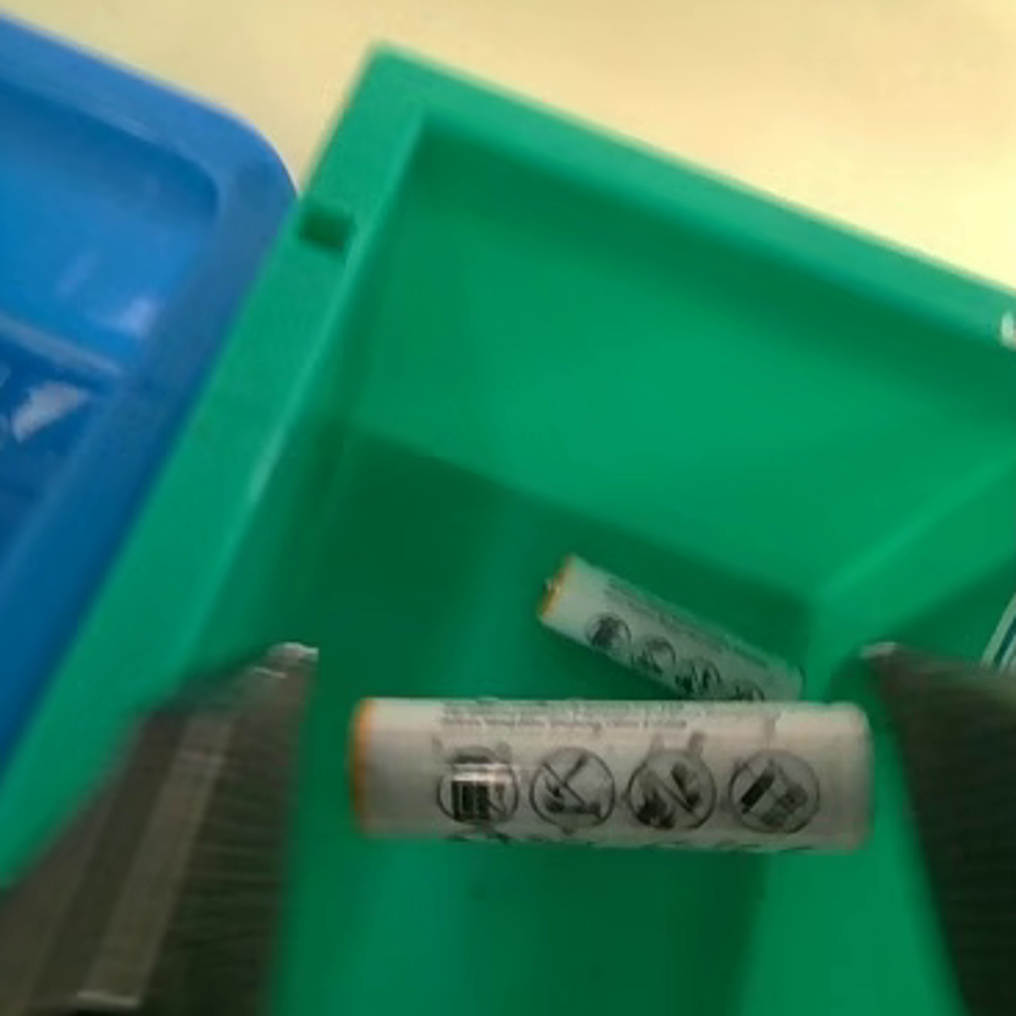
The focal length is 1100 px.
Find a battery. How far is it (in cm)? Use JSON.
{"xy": [557, 770], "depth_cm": 10.9}
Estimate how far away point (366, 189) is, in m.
0.14
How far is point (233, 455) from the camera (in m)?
0.12
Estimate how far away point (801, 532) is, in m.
0.20
